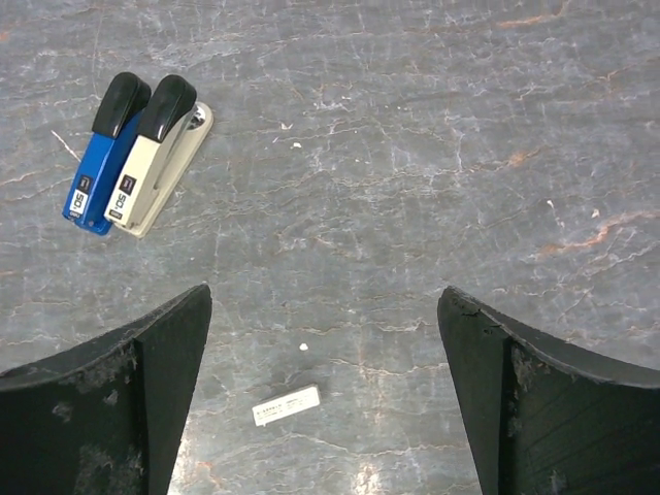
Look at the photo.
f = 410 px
fingertip-to-small white staple box at (303,399) lateral offset	0.018 m left.
tool tip to the blue stapler at (127,97)	0.320 m.
the small white staple box at (303,399) forward offset from the gripper tips along the tool axis	0.034 m.
